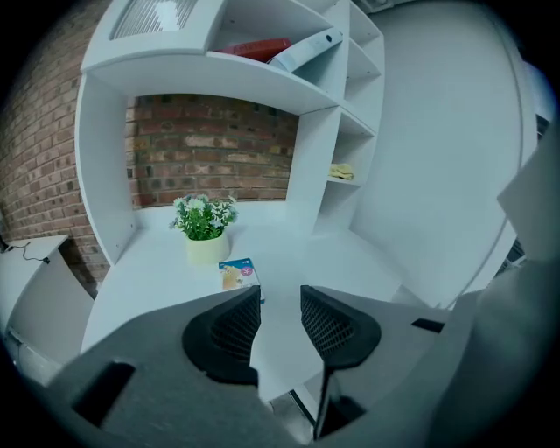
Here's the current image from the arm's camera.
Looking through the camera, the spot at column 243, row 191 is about 0.638 metres away.
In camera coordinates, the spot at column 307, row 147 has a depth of 0.496 metres.
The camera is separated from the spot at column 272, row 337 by 0.202 metres.
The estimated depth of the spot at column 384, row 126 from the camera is 0.588 metres.
